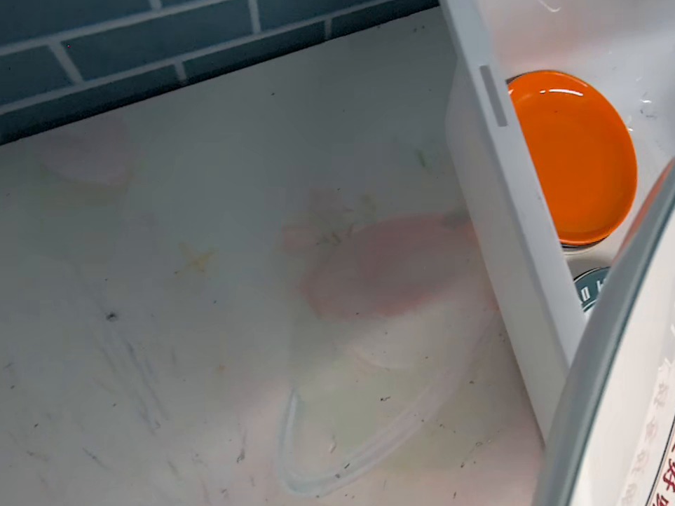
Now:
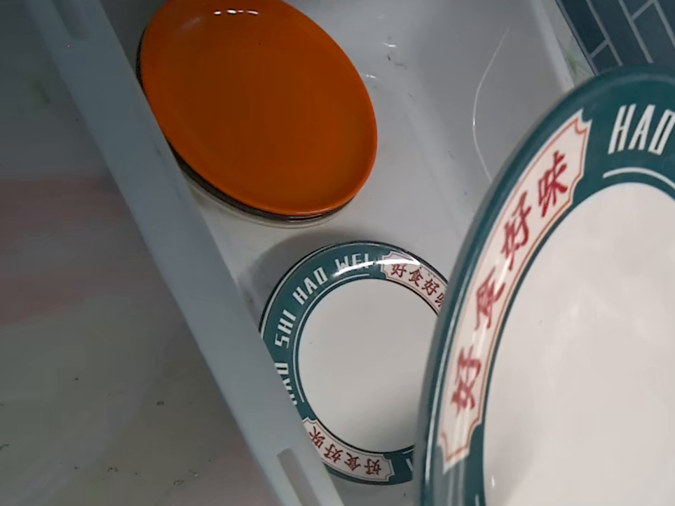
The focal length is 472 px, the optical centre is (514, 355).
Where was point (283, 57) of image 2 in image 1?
[571, 121]
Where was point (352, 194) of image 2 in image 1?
[614, 227]
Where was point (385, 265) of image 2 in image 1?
hidden
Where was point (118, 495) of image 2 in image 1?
[444, 445]
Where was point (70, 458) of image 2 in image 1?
[420, 412]
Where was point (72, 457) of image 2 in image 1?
[421, 412]
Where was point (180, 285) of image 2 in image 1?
[547, 289]
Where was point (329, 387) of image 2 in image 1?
hidden
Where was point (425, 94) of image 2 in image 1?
[670, 140]
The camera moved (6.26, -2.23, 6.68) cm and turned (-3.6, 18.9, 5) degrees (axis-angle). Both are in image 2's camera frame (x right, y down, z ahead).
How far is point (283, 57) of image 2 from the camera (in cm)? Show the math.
In image 1: (571, 121)
Lens distortion: small, but non-square pixels can throw off triangulation
Depth by eye: about 35.0 cm
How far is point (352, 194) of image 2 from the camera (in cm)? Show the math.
In image 1: (614, 227)
Lens distortion: small, but non-square pixels can throw off triangulation
Depth by eye: about 36.5 cm
